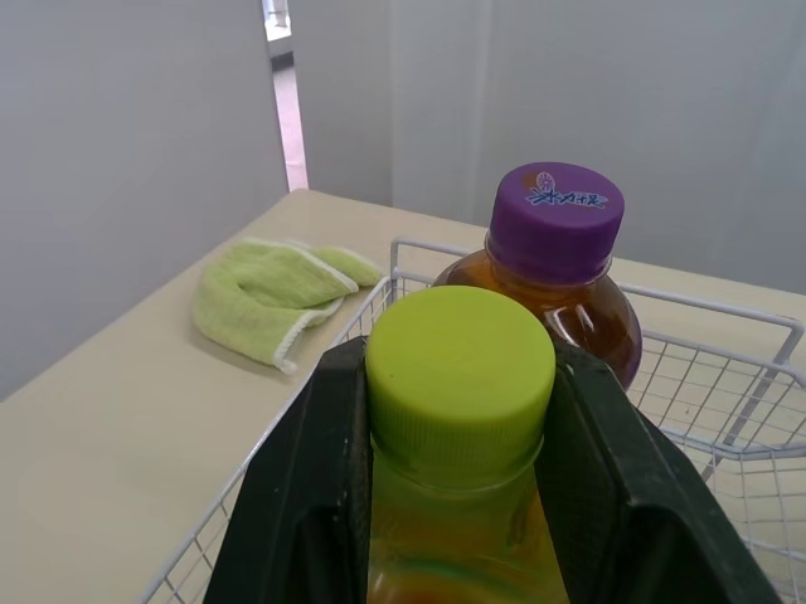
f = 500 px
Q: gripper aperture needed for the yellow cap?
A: About 3 centimeters
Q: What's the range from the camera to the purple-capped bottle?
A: About 10 centimeters
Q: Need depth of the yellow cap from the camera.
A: About 8 centimeters
